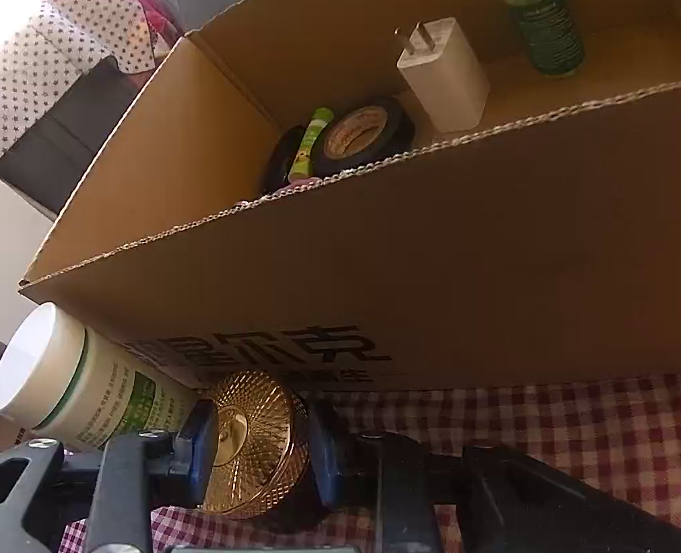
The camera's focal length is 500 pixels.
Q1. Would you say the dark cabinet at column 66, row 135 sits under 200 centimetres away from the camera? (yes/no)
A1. Yes

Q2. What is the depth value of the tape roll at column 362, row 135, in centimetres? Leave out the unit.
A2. 28.9

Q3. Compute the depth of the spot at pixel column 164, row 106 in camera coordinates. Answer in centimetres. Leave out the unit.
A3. 27.7

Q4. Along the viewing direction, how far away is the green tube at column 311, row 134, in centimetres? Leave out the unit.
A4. 31.3

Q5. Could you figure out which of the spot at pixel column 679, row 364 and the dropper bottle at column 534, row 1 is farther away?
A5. dropper bottle at column 534, row 1

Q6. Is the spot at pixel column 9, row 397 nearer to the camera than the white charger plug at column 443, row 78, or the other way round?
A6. spot at pixel column 9, row 397

